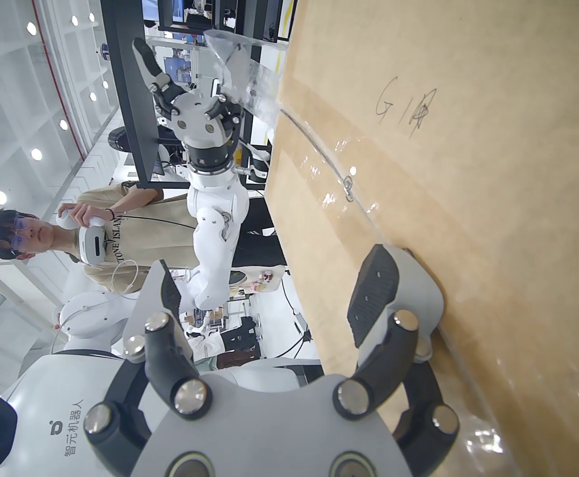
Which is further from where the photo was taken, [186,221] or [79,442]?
[186,221]

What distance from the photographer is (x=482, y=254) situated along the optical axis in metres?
0.07

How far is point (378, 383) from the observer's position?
0.06 m

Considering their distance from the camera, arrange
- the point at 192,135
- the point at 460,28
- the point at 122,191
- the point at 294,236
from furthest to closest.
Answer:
the point at 122,191, the point at 192,135, the point at 294,236, the point at 460,28

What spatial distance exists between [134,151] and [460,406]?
0.78 m

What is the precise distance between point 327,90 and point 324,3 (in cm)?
6.8

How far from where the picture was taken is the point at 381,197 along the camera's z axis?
11.0cm

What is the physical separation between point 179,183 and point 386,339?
810mm

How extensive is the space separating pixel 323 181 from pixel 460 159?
0.09m

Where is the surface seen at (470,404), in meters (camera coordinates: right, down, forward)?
(0.071, 0.063, 0.076)

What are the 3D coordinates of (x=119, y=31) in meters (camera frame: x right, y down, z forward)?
(-0.372, -0.469, 0.439)

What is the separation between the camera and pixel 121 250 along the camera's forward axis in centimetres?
82.8

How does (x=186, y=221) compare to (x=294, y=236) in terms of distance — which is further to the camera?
(x=186, y=221)

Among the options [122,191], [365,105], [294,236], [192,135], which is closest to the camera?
[365,105]

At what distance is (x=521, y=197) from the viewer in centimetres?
6.0

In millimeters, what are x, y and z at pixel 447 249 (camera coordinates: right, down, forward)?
(63, 5, 82)

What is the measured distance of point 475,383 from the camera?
2.92 inches

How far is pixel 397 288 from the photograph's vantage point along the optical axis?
8.2 cm

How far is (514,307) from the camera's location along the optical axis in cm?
6.3

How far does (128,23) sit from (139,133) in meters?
0.27

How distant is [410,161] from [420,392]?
3.49 inches

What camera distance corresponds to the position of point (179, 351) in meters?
0.07

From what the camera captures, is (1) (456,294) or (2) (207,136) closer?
(1) (456,294)
